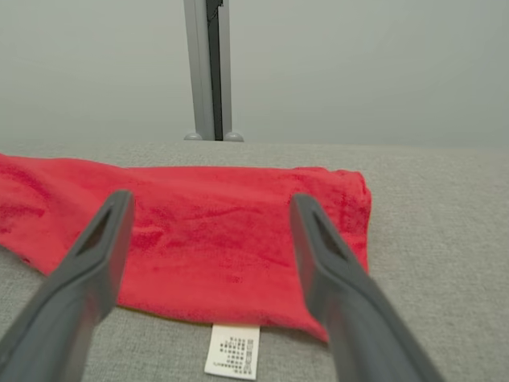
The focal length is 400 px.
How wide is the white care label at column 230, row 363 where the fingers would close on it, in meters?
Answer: roughly 0.025 meters
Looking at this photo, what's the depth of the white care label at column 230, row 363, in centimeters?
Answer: I'd say 19.5 centimeters.
